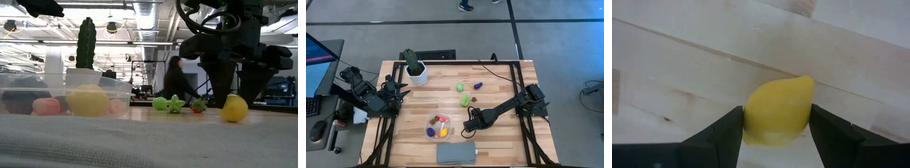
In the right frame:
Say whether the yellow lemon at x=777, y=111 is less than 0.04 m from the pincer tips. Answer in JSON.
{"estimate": true}
